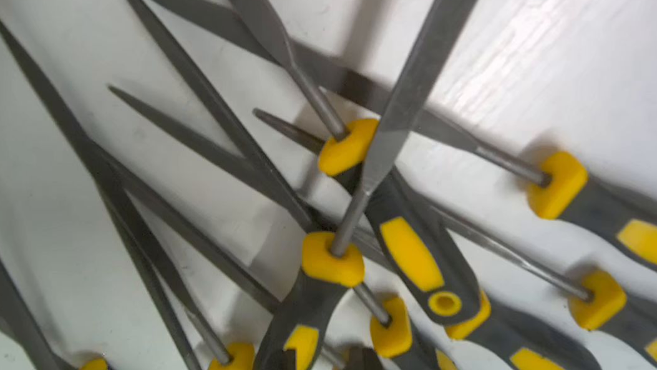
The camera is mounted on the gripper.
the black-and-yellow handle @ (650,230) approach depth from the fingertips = 1.0in
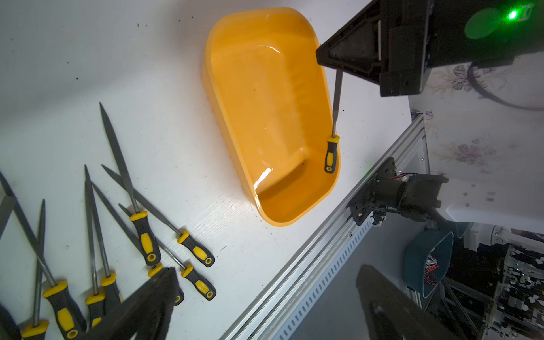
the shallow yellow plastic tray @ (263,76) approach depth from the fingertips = 10.1in
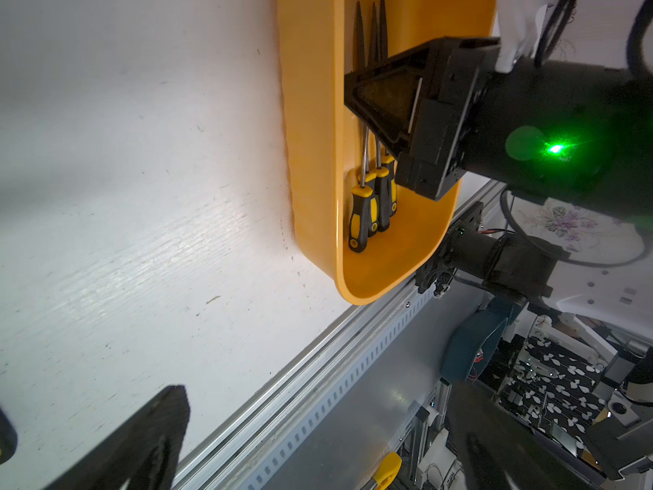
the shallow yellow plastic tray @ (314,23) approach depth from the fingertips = 3.9in
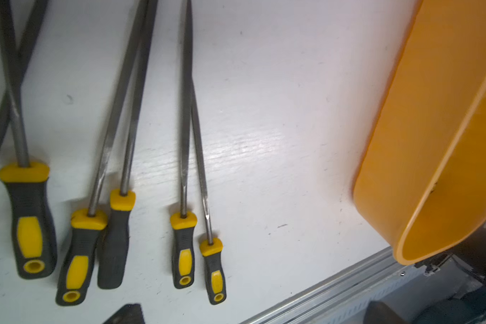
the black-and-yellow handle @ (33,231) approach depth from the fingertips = 1.2in
